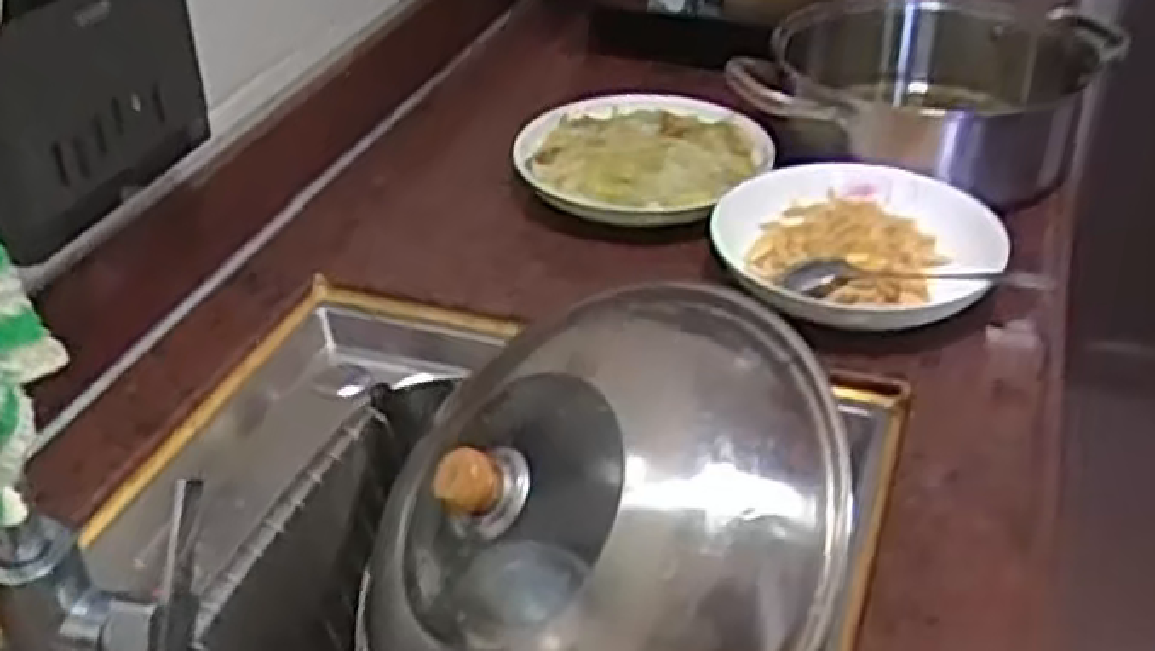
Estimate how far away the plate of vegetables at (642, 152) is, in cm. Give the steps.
Endpoints: (510, 157), (776, 157)
Actual span ≈ 21.6 cm
Span in the image = 776 - 510 = 266 px
Focal length ≈ 1230 px
Depth = focal length * actual span / span in the image = 1230 * 21.6 / 266 = 99.9 cm
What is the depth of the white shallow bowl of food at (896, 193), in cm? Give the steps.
Endpoints: (712, 246), (1011, 246)
Actual span ≈ 21.6 cm
Span in the image = 1011 - 712 = 299 px
Depth = focal length * actual span / span in the image = 1230 * 21.6 / 299 = 88.9 cm
